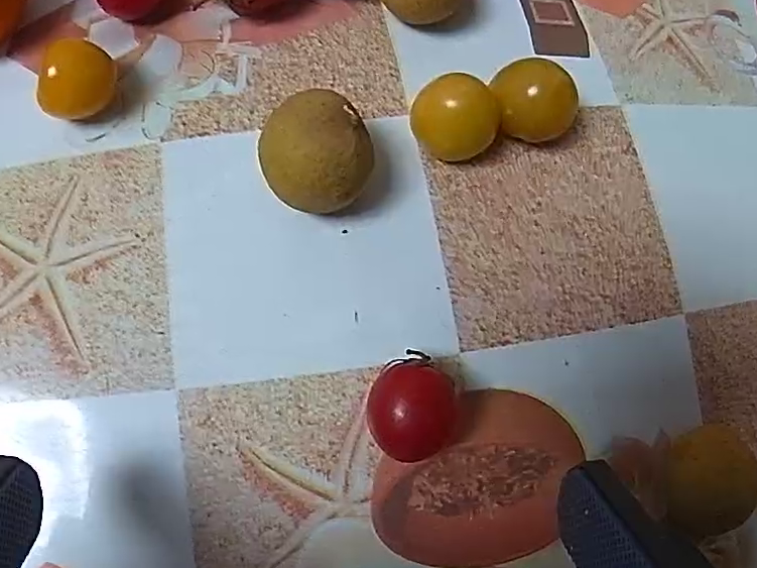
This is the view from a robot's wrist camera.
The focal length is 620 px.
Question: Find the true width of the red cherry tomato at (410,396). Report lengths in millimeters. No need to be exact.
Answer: 19

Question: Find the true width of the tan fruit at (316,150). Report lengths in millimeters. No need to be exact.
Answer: 25

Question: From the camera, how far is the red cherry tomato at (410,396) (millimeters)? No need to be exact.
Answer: 122

